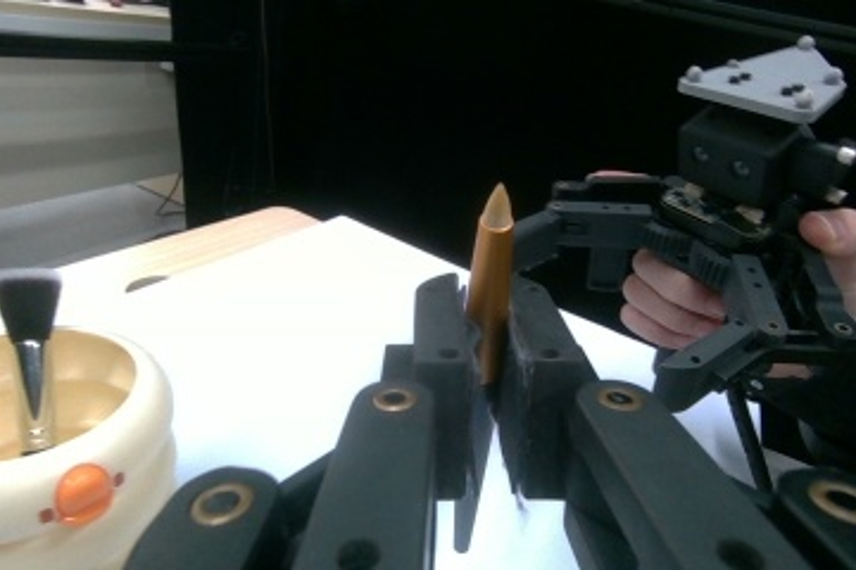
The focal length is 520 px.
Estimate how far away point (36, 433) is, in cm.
21.2
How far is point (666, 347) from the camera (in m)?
0.282
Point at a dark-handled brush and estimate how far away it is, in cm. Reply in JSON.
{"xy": [27, 288], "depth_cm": 21.2}
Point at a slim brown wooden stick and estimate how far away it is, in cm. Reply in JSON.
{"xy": [493, 245], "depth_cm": 8.7}
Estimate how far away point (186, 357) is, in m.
0.371
